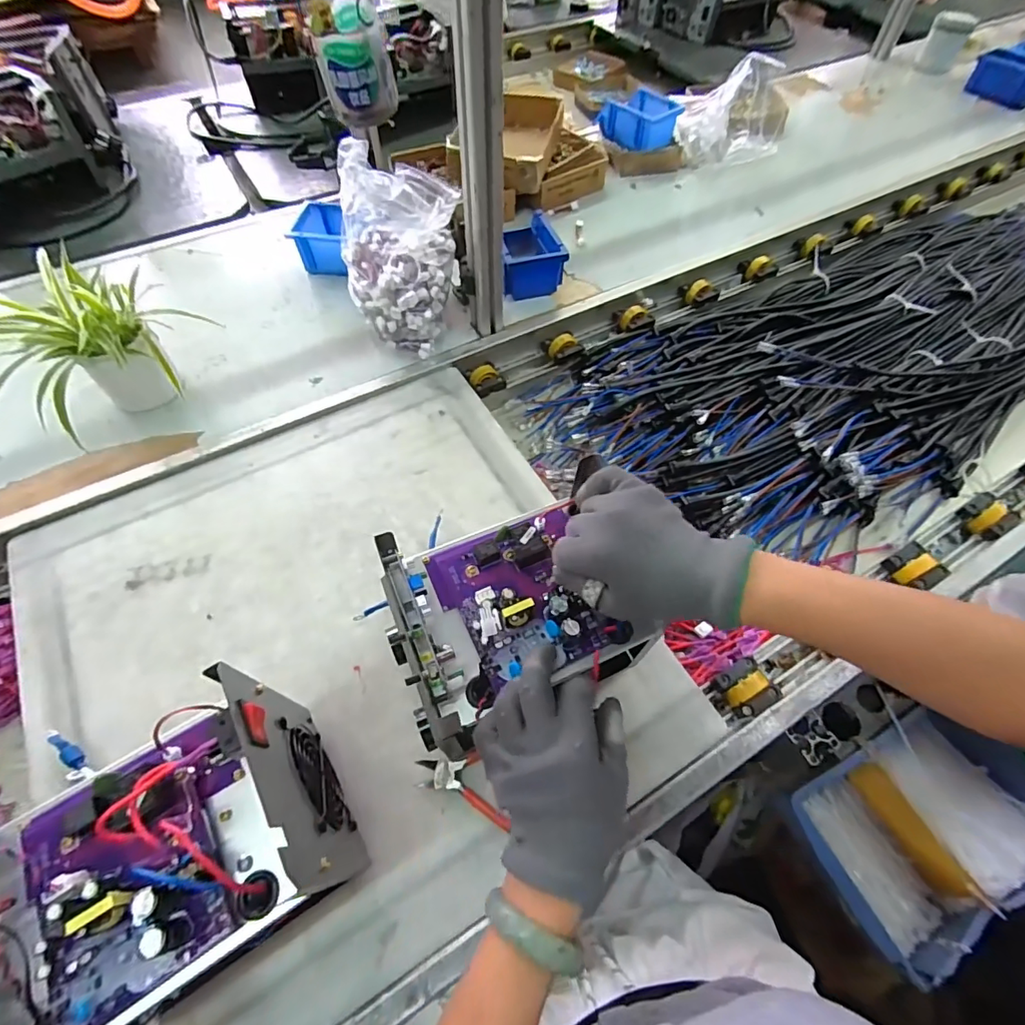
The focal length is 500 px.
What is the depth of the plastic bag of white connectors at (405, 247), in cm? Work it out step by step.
Opposite edges: (345, 138), (425, 355)
Actual span ≈ 33.0 cm
Span in pixels = √((425 − 345)² + (355 − 138)²) = 231 px
Depth = focal length × actual span / span in pixels = 500 × 33.0 / 231 = 71.4 cm
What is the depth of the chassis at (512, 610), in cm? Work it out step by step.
Opposite edges: (430, 752), (643, 634)
Actual span ≈ 19.6 cm
Span in pixels = √((643 − 430)² + (752 − 634)²) = 244 px
Depth = focal length × actual span / span in pixels = 500 × 19.6 / 244 = 40.2 cm
